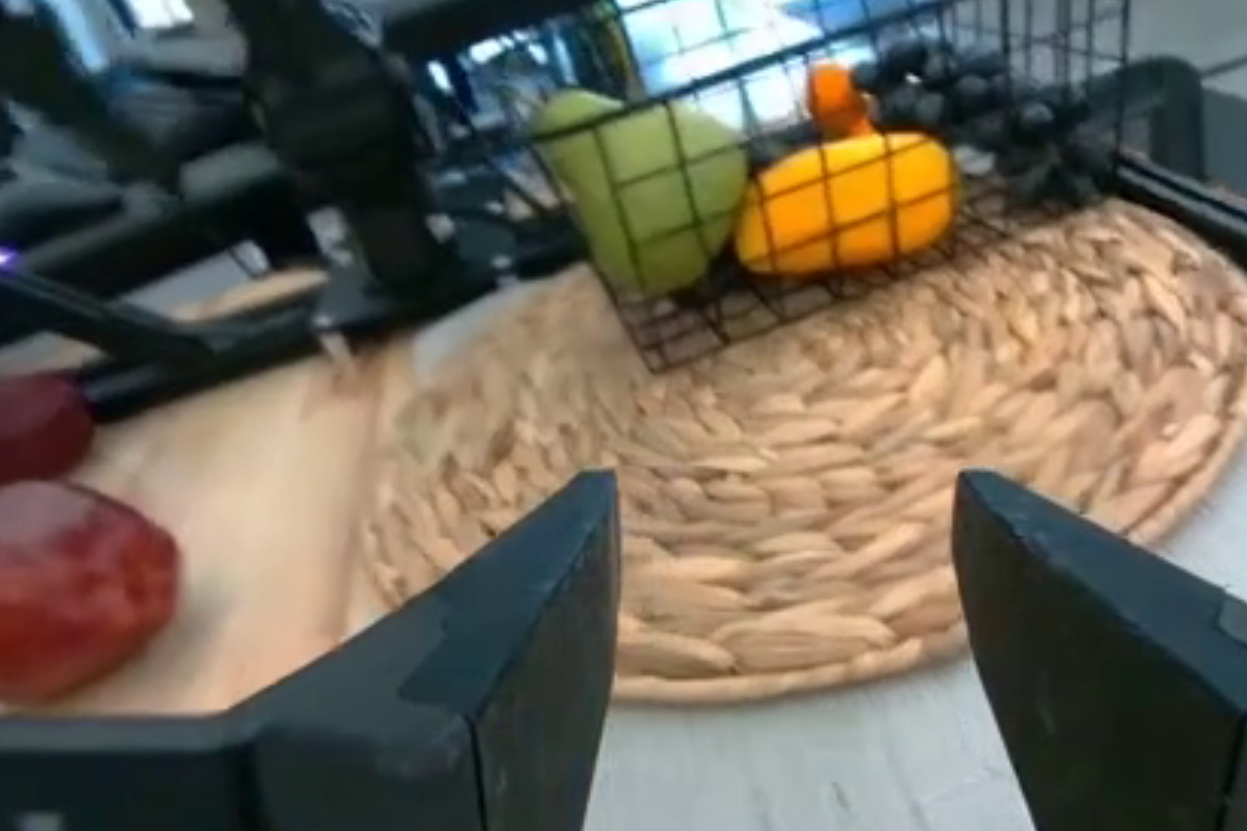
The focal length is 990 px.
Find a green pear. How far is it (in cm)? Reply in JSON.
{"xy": [649, 165], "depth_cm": 39.0}
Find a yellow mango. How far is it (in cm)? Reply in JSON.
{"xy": [853, 205], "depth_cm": 43.2}
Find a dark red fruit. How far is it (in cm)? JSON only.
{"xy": [34, 589], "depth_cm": 33.0}
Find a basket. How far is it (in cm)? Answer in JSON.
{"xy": [798, 123], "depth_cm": 51.4}
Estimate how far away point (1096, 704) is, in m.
0.08
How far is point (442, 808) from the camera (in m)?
0.05
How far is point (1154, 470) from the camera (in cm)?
30.8
